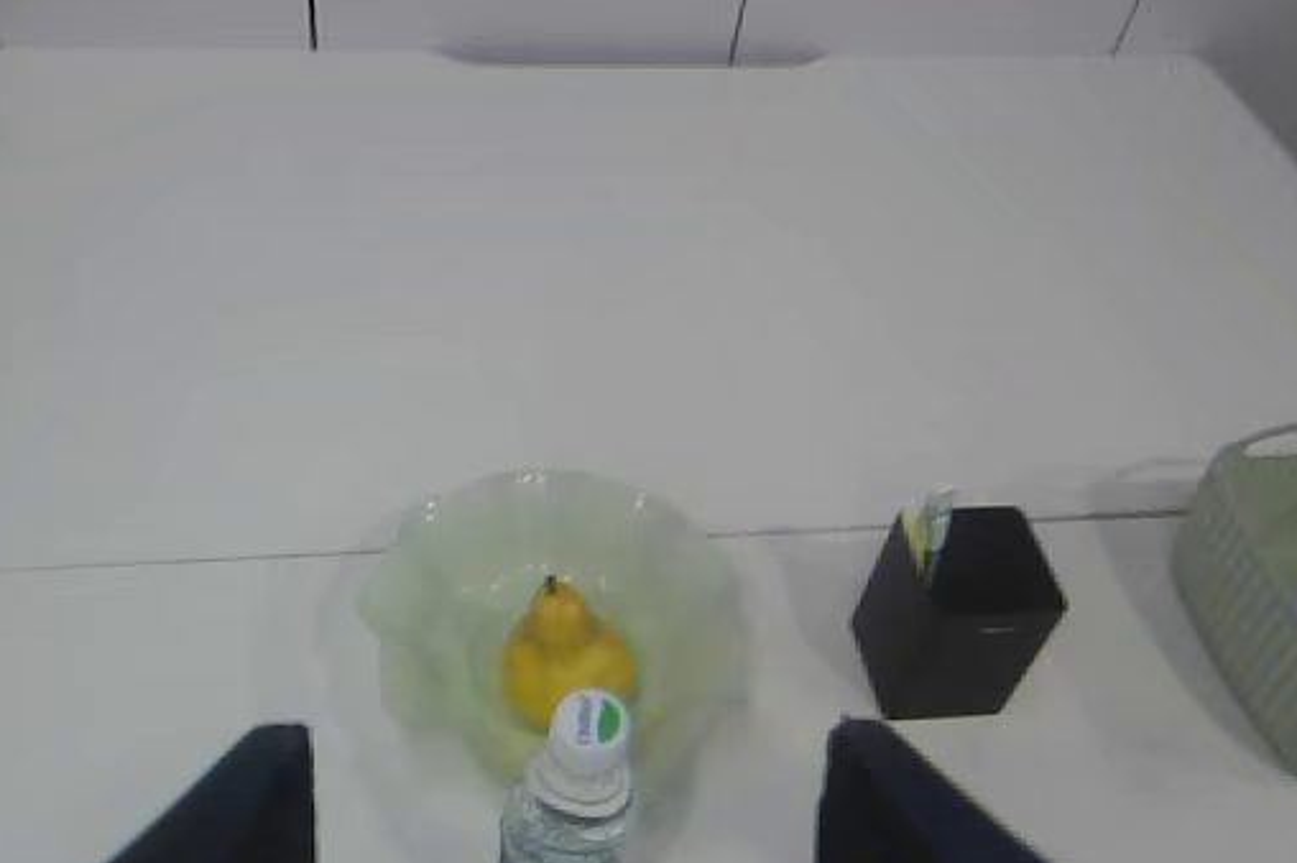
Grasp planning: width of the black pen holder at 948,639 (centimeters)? Close to 12.9 centimeters.
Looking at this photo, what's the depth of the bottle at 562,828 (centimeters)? 53.7 centimeters from the camera.
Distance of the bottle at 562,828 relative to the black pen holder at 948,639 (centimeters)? The distance is about 25.5 centimeters.
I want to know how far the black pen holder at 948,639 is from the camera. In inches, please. The depth is 26.4 inches.
